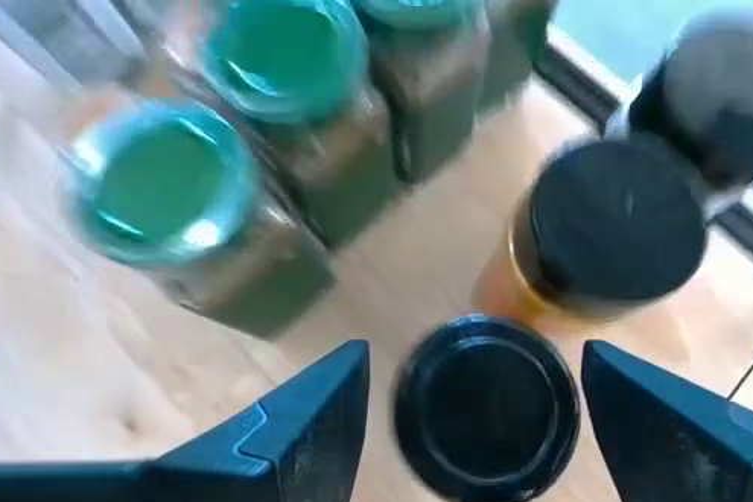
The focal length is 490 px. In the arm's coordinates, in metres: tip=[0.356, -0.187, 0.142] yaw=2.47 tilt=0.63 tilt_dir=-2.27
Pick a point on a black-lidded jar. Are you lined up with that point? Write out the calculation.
Black-lidded jar: pixel (487, 409)
Where the gripper would land if lowered straight down: (475, 361)
Error right in the picture ≈ 0.003 m
Error up in the picture ≈ -0.012 m
Picture right, in the arm's axes = (cos(yaw), sin(yaw)) = (cos(2.47), sin(2.47)) = (-0.783, 0.622)
Picture up, in the arm's axes = (-sin(yaw), cos(yaw)) = (-0.622, -0.783)
Move = error right * picture right + error up * picture up = 0.003 * (-0.783, 0.622) + (-0.012) * (-0.622, -0.783) = (0.005, 0.011) m
Goal = tip + move = (0.356, -0.187) + (0.005, 0.011) = (0.361, -0.176) m
Distance to move = sqrt(0.005^2 + 0.011^2) = 0.012 m
Lined up (within 0.02 m)? 0.012 < 0.02, so yes
